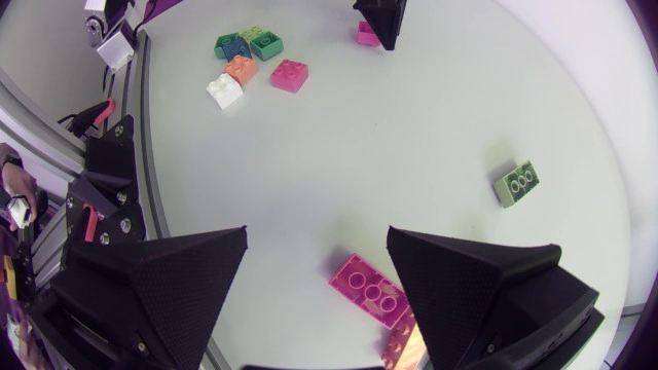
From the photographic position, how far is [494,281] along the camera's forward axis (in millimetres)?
43

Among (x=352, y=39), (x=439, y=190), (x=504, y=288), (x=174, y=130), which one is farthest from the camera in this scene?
(x=352, y=39)

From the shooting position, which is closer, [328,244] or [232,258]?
[232,258]

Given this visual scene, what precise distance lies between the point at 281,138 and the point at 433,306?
7.89 inches

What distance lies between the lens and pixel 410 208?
0.201 m

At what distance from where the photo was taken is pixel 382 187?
0.209 meters

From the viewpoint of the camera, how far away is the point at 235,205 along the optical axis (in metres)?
0.208

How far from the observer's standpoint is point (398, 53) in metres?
0.274

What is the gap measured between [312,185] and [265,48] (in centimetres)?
18.1

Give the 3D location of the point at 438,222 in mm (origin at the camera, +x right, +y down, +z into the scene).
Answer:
(109, 46, 194)

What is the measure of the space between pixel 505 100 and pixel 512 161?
0.336 ft

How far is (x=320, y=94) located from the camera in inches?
9.86

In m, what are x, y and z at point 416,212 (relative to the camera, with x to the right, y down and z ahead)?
(0.088, 0.036, 0.199)

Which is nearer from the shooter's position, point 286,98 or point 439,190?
point 439,190

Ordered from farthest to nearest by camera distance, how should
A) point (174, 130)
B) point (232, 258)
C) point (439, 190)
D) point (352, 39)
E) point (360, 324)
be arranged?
point (352, 39), point (174, 130), point (439, 190), point (360, 324), point (232, 258)

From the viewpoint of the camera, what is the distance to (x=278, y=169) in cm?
22.0

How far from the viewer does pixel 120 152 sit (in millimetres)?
168

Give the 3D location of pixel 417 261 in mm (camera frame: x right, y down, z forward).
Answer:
(39, 36, 84)

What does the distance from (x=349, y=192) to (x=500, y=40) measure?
44.5cm

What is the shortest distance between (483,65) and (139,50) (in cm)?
57.0

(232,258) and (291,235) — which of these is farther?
(291,235)

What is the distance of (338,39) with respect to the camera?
0.287 m

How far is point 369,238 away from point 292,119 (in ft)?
0.461
